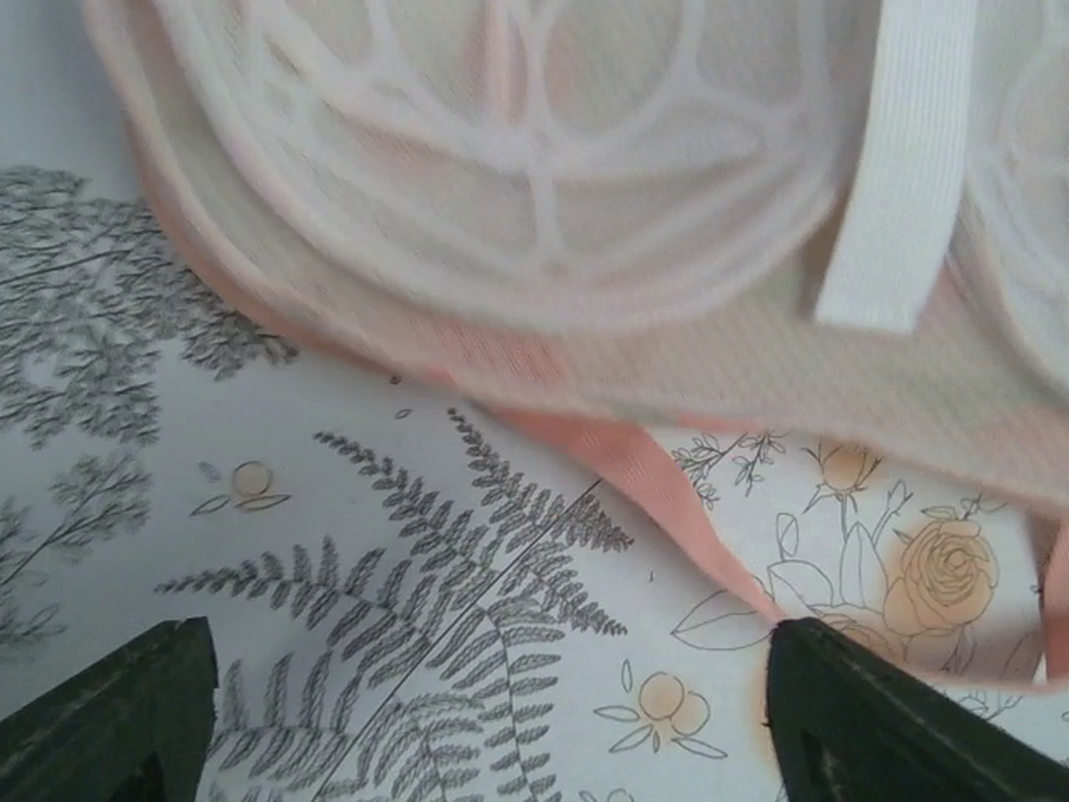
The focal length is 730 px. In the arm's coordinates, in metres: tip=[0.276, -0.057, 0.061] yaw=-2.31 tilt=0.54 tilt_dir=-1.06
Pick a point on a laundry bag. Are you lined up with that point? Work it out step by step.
Laundry bag: at (673, 218)
Going straight down, the gripper lands at: (440, 583)
Error right in the picture ≈ 0.051 m
Error up in the picture ≈ 0.078 m
Picture right, in the arm's axes = (cos(yaw), sin(yaw)) = (cos(-2.31), sin(-2.31)) = (-0.674, -0.739)
Picture up, in the arm's axes = (-sin(yaw), cos(yaw)) = (0.739, -0.674)
Move = error right × picture right + error up × picture up = 0.051 × (-0.674, -0.739) + 0.078 × (0.739, -0.674) = (0.023, -0.090) m
New position = tip + move = (0.276, -0.057) + (0.023, -0.090) = (0.299, -0.147) m
Length of the move = √(0.023² + (-0.090)²) = 0.093 m
Lined up (within 0.02 m)? 0.093 ≥ 0.02, so no
